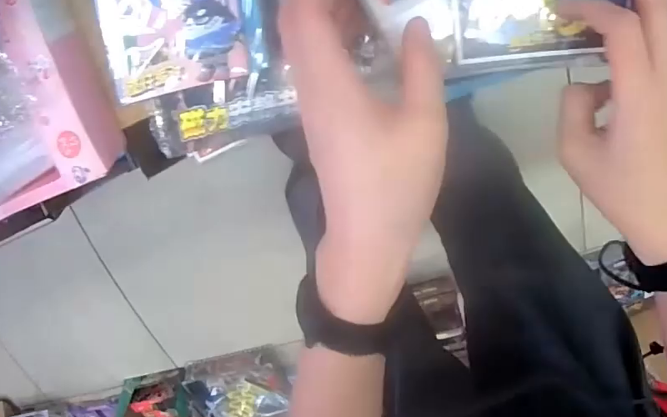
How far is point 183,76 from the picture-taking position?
0.269m

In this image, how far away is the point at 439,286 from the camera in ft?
4.004

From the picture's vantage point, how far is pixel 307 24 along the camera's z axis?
0.210 m

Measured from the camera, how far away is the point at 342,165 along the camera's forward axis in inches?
8.59

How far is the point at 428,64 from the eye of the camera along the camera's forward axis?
21.5 centimetres

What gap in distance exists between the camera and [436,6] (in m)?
0.232

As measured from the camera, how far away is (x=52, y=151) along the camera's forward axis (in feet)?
0.882

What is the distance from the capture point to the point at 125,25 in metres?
0.255

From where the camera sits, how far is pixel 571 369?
0.430m
